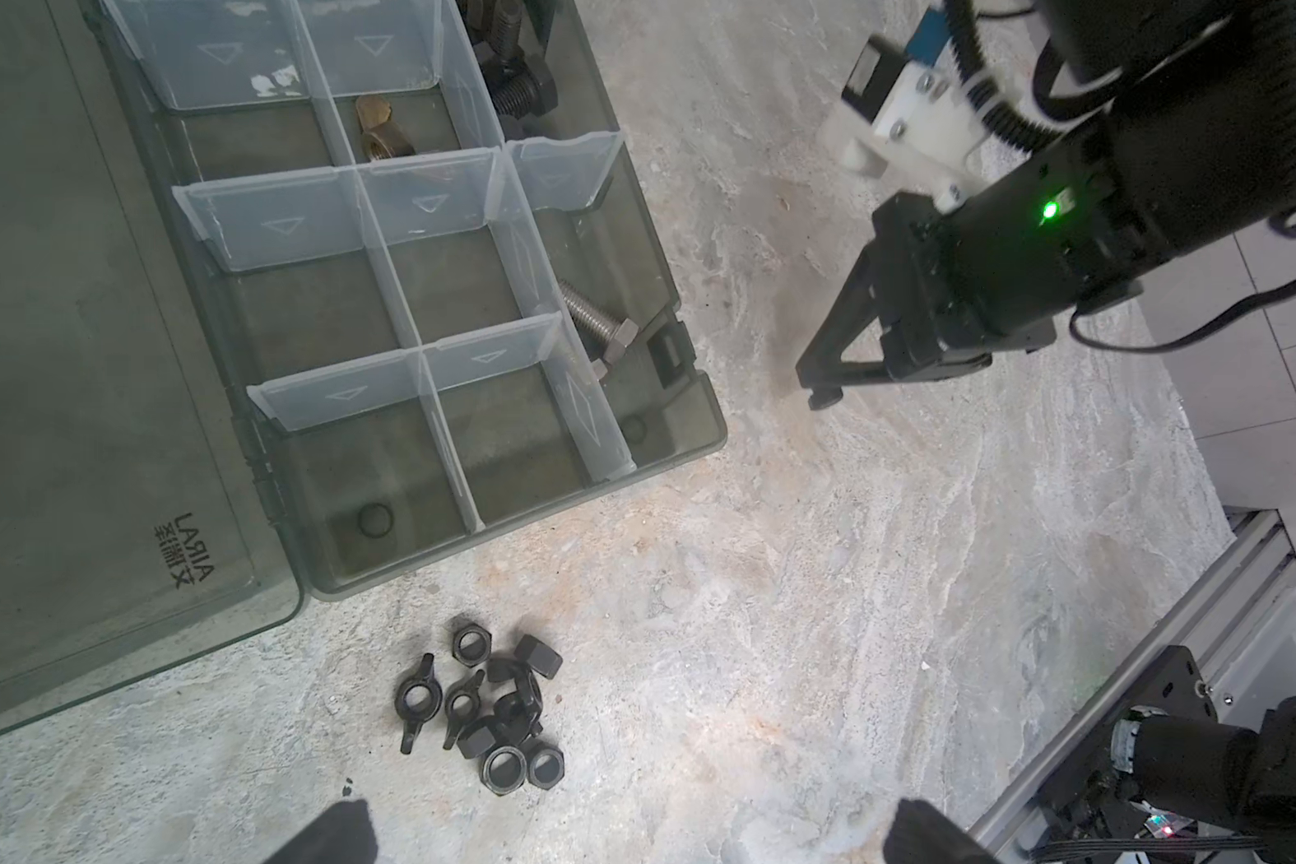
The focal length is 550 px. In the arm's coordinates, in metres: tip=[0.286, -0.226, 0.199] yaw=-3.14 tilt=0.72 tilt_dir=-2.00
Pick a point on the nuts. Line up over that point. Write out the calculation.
Nuts: pixel (477, 743)
Where the gripper would land: (490, 688)
Gap right in the image ≈ -0.006 m
Gap up in the image ≈ -0.020 m
Image right, in the arm's axes = (cos(yaw), sin(yaw)) = (cos(-3.14), sin(-3.14)) = (-1.000, -0.002)
Image up, in the arm's axes = (-sin(yaw), cos(yaw)) = (0.002, -1.000)
Move = gap right * image right + gap up * image up = -0.006 * (-1.000, -0.002) + (-0.020) * (0.002, -1.000) = (0.006, 0.020) m
New position = tip + move = (0.286, -0.226) + (0.006, 0.020) = (0.292, -0.206) m
Distance to move = sqrt(0.006^2 + 0.020^2) = 0.021 m
Lined up before the move (within 0.02 m)? 0.021 >= 0.02, so no
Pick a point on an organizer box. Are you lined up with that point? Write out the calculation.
Organizer box: pixel (294, 321)
Where the gripper would land: (490, 688)
Gap right in the image ≈ -0.097 m
Gap up in the image ≈ 0.160 m
Image right, in the arm's axes = (cos(yaw), sin(yaw)) = (cos(-3.14), sin(-3.14)) = (-1.000, -0.002)
Image up, in the arm's axes = (-sin(yaw), cos(yaw)) = (0.002, -1.000)
Move = gap right * image right + gap up * image up = -0.097 * (-1.000, -0.002) + 0.160 * (0.002, -1.000) = (0.097, -0.160) m
New position = tip + move = (0.286, -0.226) + (0.097, -0.160) = (0.383, -0.386) m
Distance to move = sqrt(0.097^2 + (-0.160)^2) = 0.187 m
Lined up (within 0.02 m)? 0.187 >= 0.02, so no
